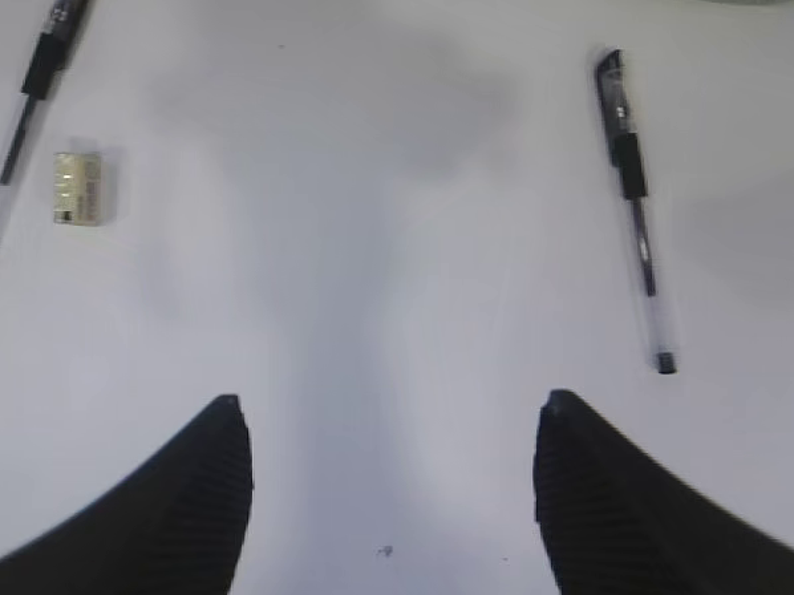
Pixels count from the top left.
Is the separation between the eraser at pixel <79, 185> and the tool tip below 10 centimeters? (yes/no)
no
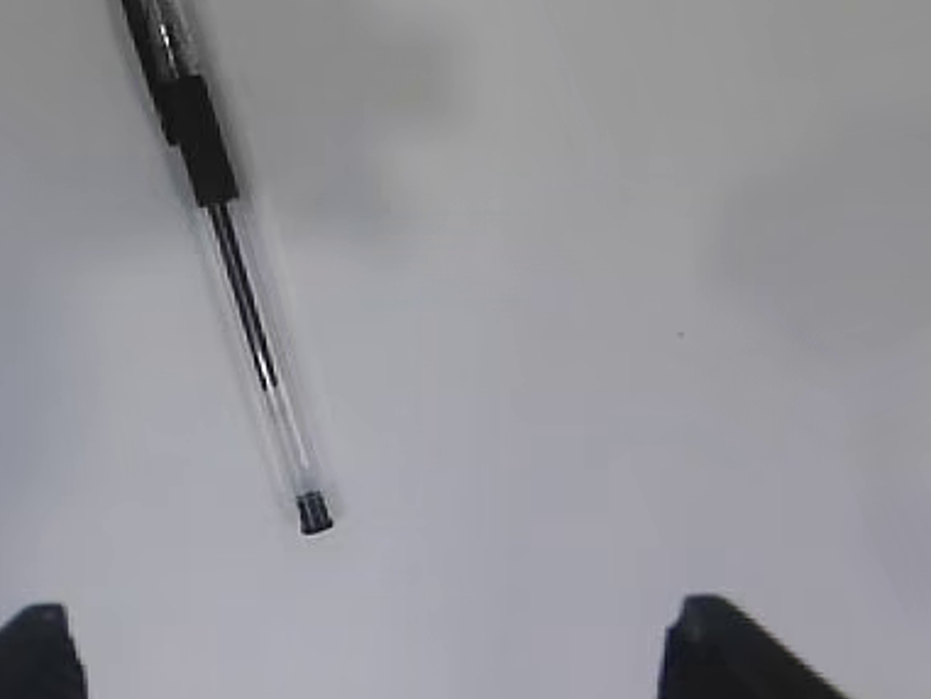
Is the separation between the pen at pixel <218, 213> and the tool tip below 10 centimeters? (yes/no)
no
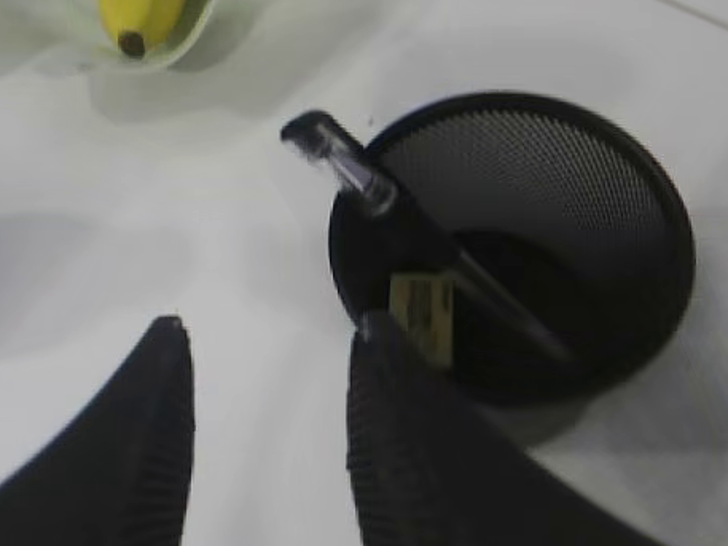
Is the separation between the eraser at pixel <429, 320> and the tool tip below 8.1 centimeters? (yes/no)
no
